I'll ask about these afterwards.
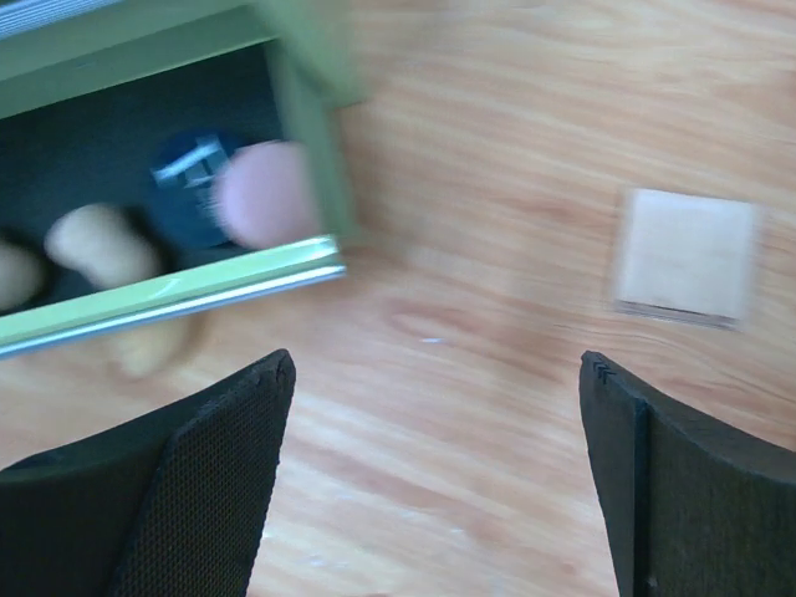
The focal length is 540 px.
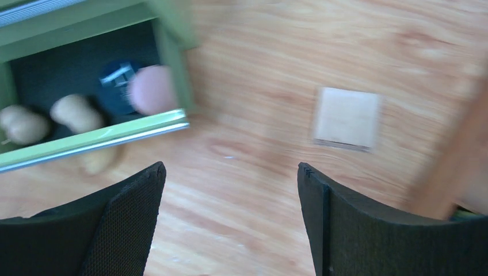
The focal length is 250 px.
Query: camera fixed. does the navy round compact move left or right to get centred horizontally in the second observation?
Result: Right.
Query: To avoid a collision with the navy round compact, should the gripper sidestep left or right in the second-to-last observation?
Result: Right.
